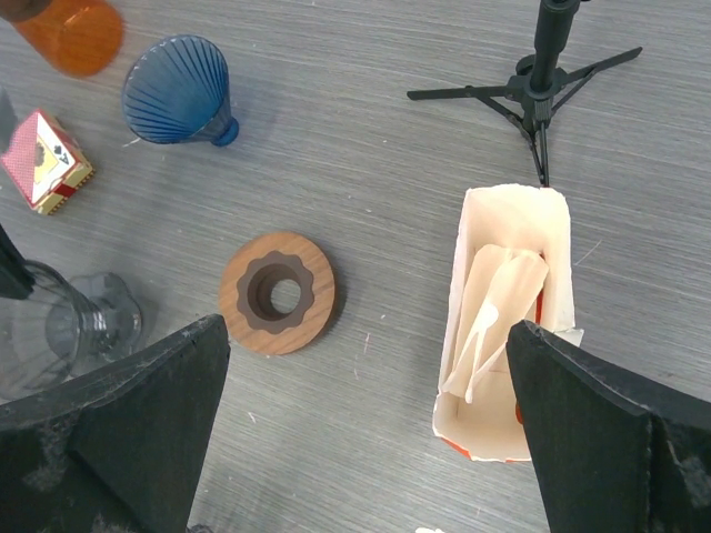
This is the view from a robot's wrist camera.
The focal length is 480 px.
<question>How far back from the lens is the spot at pixel column 67, row 488?</question>
<answer>7.4 cm</answer>
<question>Depth to the spot at pixel column 671, row 319, please.</question>
<answer>33.7 cm</answer>
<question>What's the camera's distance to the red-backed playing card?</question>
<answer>I'd need a view that shows the red-backed playing card, and this one doesn't.</answer>
